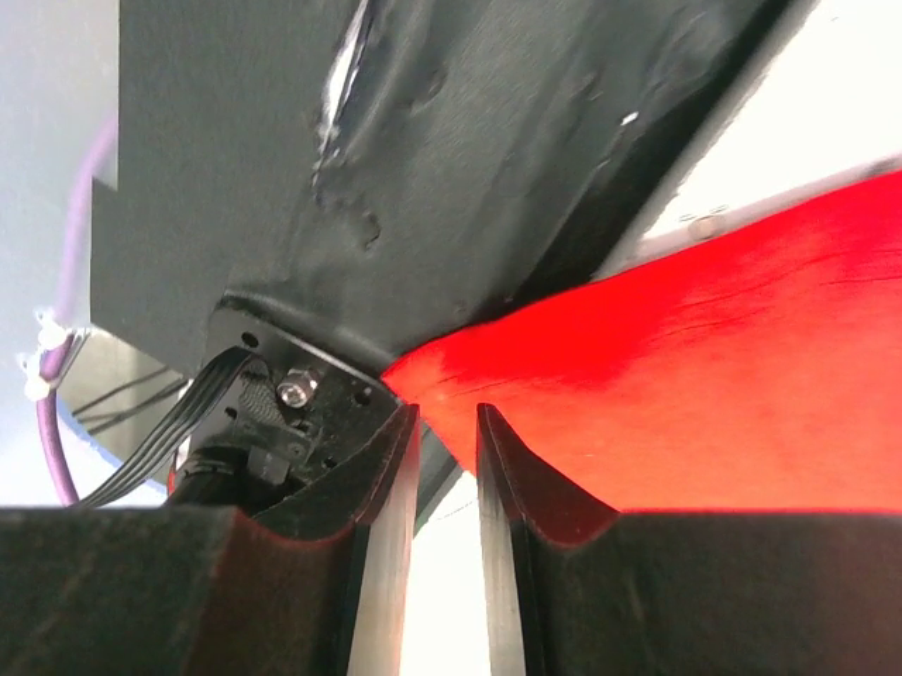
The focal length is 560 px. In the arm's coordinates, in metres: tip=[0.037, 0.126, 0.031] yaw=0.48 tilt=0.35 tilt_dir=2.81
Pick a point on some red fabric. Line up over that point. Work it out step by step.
Red fabric: pixel (722, 376)
Spot straight below the gripper: (460, 377)
Error right in the image ≈ 0.069 m
Error up in the image ≈ 0.013 m
Image right, in the arm's axes = (cos(yaw), sin(yaw)) = (cos(0.48), sin(0.48)) = (0.887, 0.462)
Image up, in the arm's axes = (-sin(yaw), cos(yaw)) = (-0.462, 0.887)
Move = error right * image right + error up * image up = 0.069 * (0.887, 0.462) + 0.013 * (-0.462, 0.887) = (0.055, 0.043) m
Target = tip + move = (0.037, 0.126) + (0.055, 0.043) = (0.092, 0.169) m
Length of the move = sqrt(0.055^2 + 0.043^2) = 0.070 m
Lined up already (within 0.02 m)? 0.070 >= 0.02, so no
